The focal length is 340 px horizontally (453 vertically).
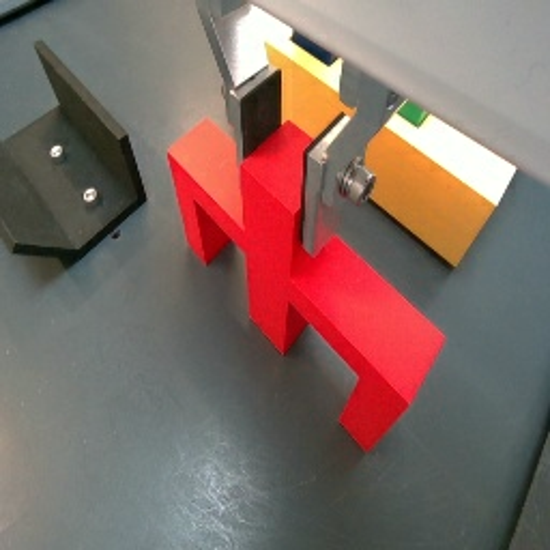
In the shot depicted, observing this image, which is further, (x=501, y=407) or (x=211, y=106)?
(x=211, y=106)

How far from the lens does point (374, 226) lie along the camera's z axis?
0.252 m

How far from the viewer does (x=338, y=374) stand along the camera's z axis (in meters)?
0.205

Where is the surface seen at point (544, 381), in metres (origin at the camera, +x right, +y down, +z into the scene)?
(0.170, 0.049, 0.205)

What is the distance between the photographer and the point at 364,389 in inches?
6.23

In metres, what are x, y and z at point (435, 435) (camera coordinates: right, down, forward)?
(0.096, 0.069, 0.191)

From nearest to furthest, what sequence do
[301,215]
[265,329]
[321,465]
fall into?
1. [301,215]
2. [321,465]
3. [265,329]

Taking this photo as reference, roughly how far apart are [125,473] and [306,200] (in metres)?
0.147

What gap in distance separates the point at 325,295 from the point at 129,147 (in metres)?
0.155

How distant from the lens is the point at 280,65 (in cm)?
25.7

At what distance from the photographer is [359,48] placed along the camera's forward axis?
2.90 inches

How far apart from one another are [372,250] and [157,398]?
163 mm

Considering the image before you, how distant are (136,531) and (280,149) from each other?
0.160 meters

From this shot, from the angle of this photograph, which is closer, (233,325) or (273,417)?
(273,417)

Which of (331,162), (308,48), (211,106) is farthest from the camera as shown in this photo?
(211,106)

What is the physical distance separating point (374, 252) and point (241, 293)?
9.9 centimetres

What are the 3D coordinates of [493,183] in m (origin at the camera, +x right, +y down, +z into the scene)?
(0.133, -0.041, 0.198)

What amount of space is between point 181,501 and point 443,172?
207 millimetres

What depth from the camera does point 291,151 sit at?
0.148 meters

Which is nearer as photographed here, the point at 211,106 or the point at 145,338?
the point at 145,338

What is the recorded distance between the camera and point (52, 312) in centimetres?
21.9

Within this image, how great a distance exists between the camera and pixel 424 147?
0.688 ft

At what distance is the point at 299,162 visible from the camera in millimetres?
145
